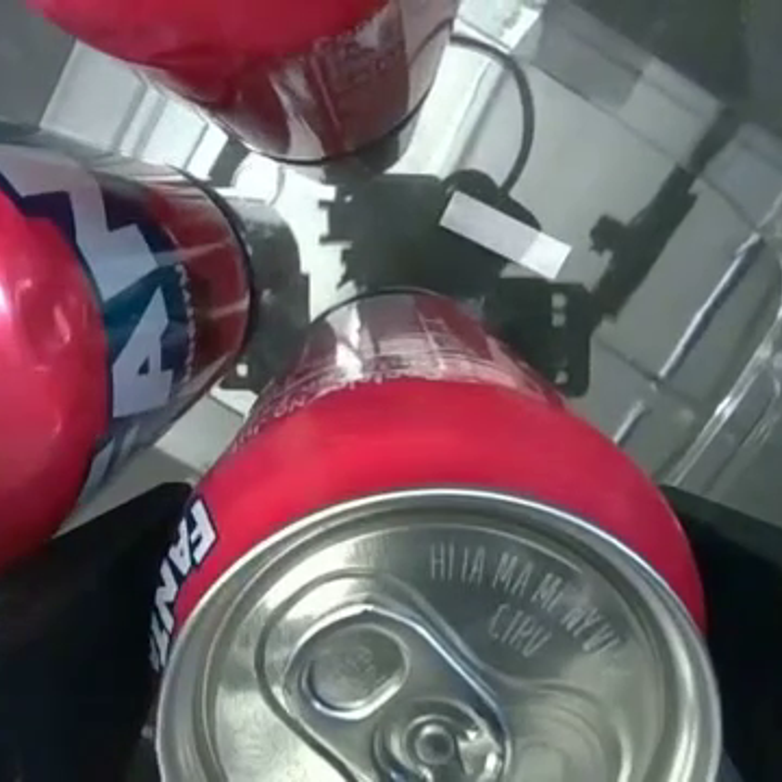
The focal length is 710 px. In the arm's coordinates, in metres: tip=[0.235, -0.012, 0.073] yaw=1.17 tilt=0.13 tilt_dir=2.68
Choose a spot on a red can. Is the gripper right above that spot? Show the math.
Red can: at (426, 570)
Going straight down, the gripper lands at: (427, 519)
Gap right in the picture ≈ -0.005 m
Gap up in the picture ≈ 0.013 m (measured parallel to the ground, though from here the point appears below the landing spot)
Picture right, in the arm's axes = (cos(yaw), sin(yaw)) = (cos(1.17), sin(1.17)) = (0.390, 0.921)
Picture up, in the arm's axes = (-sin(yaw), cos(yaw)) = (-0.921, 0.390)
Move = gap right × picture right + gap up × picture up = -0.005 × (0.390, 0.921) + 0.013 × (-0.921, 0.390) = (-0.014, 0.000) m
Target = tip + move = (0.235, -0.012) + (-0.014, 0.000) = (0.221, -0.012) m
Length of the move = √((-0.014)² + 0.000²) = 0.014 m
Lined up (within 0.02 m)? 0.014 < 0.02, so yes
